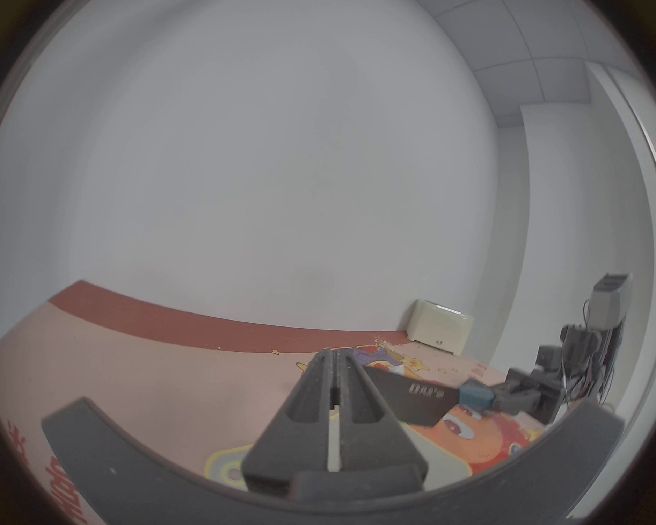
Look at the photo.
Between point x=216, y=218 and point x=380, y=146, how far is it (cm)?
49.5
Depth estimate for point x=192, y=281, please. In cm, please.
31.9
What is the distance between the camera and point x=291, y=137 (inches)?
14.2
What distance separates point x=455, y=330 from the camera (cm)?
58.2
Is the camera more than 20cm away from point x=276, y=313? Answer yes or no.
Yes.
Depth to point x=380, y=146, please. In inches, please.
19.3
